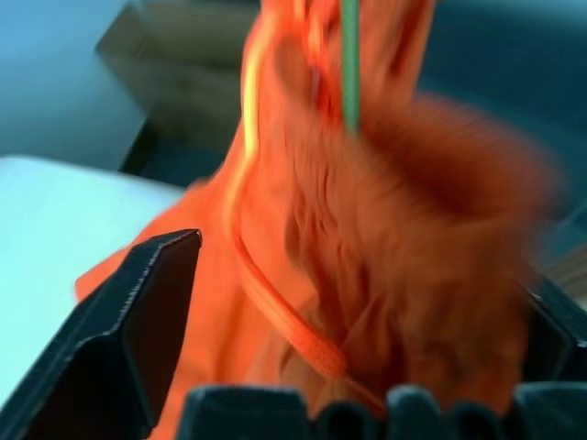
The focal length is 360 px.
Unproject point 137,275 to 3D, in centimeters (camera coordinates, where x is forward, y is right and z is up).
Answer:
(7.2, -3.0, -1.1)

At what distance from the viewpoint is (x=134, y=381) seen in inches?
2.51

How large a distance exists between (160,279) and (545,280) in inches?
3.17

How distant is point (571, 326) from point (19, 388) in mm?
93

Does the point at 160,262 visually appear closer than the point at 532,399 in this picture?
No

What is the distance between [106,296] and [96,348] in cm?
1.1

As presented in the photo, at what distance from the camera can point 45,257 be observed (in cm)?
35.3

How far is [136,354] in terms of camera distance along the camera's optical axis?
2.51 inches

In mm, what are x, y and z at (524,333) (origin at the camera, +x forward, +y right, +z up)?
(74, 49, -24)

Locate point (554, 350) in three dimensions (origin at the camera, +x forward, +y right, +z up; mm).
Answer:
(67, 50, -25)

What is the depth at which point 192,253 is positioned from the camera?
0.097 m

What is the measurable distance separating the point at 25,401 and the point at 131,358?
1.5 cm

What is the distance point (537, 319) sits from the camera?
2.80 inches

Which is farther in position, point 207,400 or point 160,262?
point 160,262

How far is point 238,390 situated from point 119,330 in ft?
0.074

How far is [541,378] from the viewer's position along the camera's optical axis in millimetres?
70

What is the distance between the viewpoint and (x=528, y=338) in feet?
0.242

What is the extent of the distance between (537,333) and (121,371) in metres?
0.079

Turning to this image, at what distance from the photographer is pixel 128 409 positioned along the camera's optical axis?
0.216 ft

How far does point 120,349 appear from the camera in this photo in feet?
0.198
